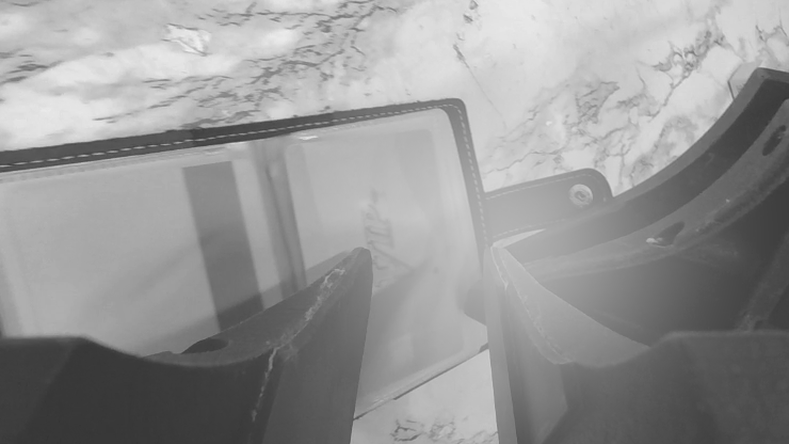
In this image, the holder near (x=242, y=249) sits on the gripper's left.
